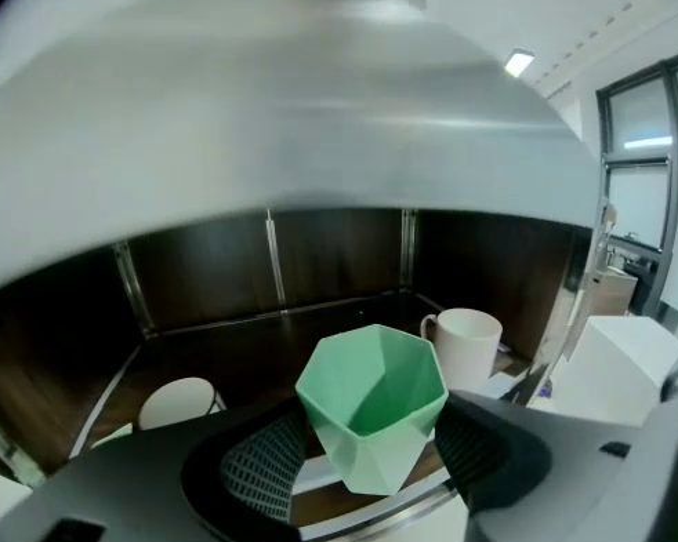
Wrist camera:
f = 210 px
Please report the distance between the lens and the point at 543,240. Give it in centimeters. 23 cm.
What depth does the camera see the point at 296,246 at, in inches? 20 in.
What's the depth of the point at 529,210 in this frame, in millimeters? 86 mm.
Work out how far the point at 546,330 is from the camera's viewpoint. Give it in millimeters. 217 mm.
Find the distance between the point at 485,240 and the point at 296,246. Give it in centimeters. 41 cm.
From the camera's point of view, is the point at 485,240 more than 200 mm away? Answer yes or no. Yes.
